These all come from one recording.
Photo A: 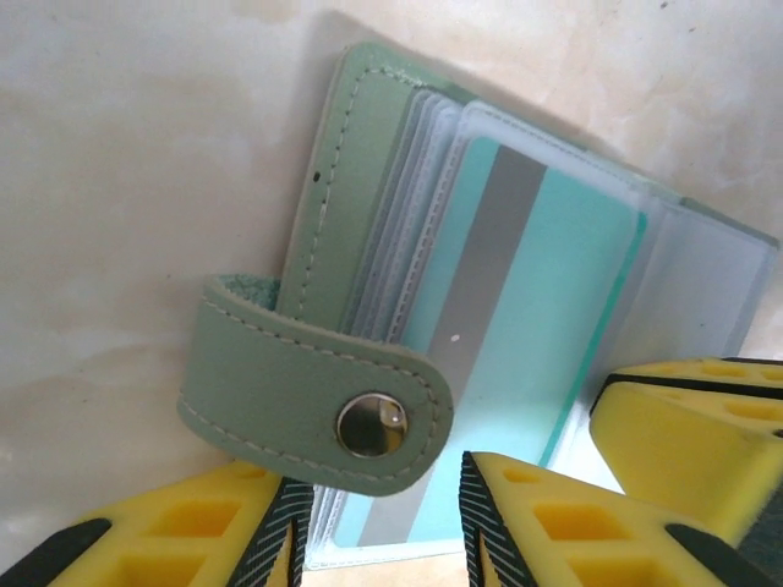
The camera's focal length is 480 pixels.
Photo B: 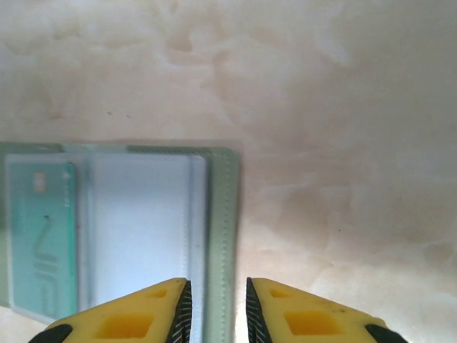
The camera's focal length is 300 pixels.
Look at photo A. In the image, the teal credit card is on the right.
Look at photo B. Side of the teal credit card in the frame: left.
